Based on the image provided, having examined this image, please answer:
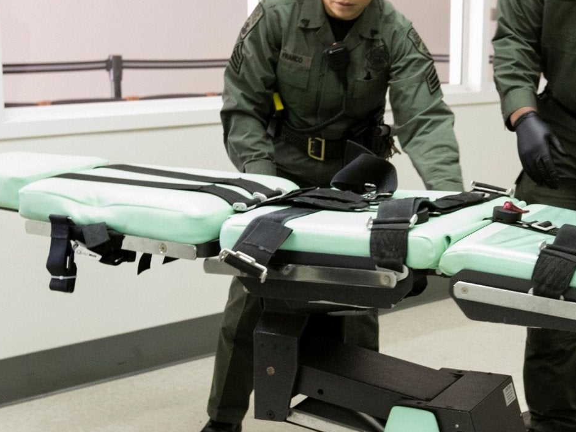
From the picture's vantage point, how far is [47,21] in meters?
4.00

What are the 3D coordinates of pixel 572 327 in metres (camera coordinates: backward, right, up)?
(-1.89, 0.49, -0.19)

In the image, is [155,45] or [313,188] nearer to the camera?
[313,188]

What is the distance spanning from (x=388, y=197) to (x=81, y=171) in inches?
26.8

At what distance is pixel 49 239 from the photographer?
3.43 m

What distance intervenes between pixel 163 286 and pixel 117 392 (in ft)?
1.41

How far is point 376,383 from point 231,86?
976 mm

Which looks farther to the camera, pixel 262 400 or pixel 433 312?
pixel 433 312

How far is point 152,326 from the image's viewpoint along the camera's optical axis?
12.7 feet

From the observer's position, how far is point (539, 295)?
1.88m

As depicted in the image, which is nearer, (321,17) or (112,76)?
(321,17)

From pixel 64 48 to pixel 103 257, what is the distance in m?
1.92

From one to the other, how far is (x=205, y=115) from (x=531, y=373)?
156 centimetres

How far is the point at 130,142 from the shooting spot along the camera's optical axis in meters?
3.72

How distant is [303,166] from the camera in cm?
294

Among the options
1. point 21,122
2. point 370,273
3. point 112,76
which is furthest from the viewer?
point 112,76

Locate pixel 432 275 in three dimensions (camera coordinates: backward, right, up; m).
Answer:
(-2.07, 0.27, -0.11)

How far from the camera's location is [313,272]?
2.13 meters

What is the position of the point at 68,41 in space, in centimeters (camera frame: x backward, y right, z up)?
(-405, -77, 61)

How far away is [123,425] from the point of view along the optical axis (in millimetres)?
3321

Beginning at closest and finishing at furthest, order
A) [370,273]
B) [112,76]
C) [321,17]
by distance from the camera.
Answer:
[370,273], [321,17], [112,76]

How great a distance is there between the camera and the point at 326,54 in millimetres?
2811

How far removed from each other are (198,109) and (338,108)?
1117mm
